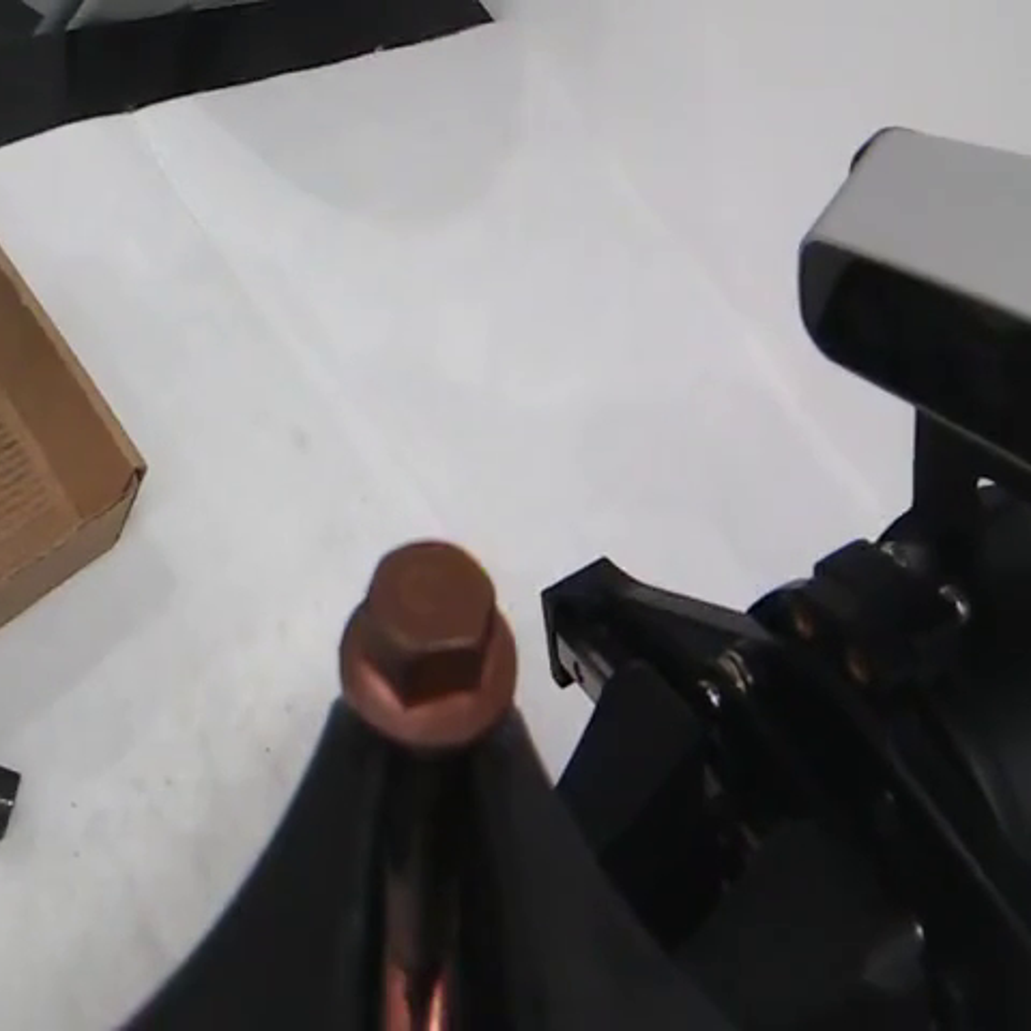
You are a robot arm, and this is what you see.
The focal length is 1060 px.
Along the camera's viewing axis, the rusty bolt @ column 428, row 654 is 9.7 cm out.
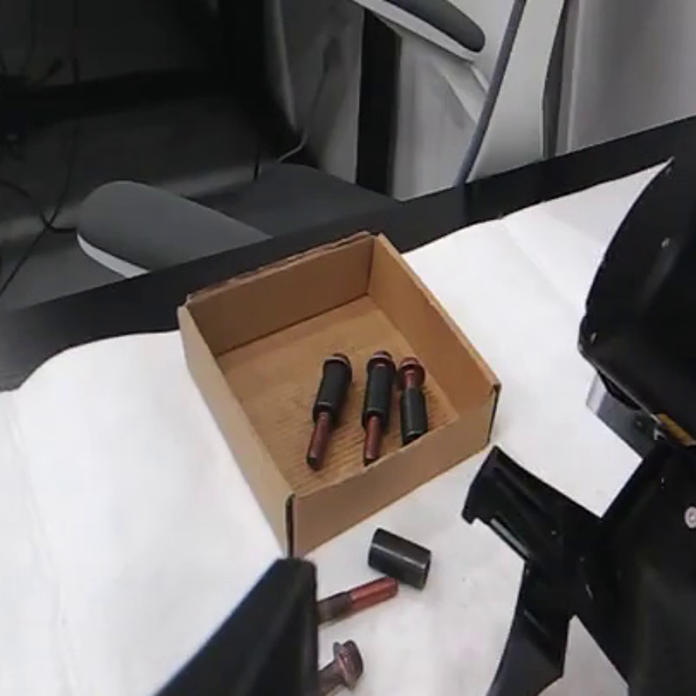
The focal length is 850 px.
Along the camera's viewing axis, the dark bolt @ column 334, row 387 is 48.7 cm out.
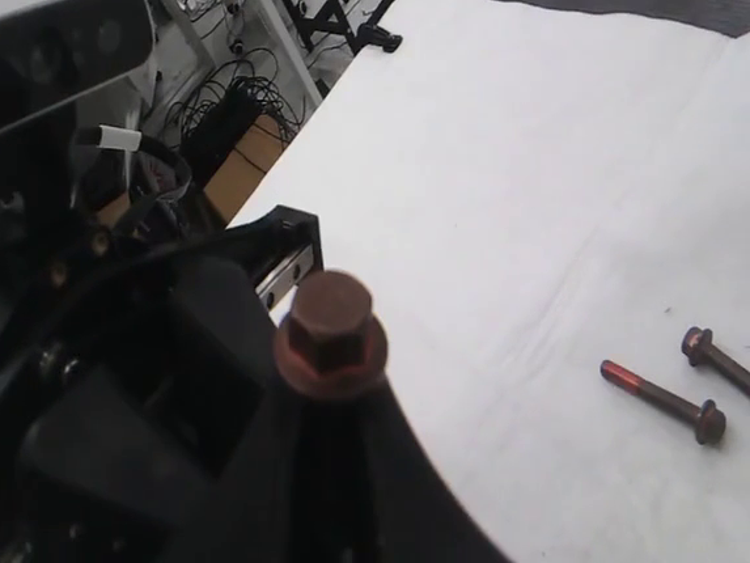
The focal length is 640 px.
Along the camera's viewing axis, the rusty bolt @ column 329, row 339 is 8.6 cm out.
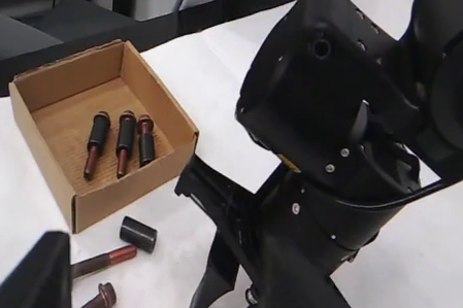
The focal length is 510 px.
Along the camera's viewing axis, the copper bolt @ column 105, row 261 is 39.5 cm out.
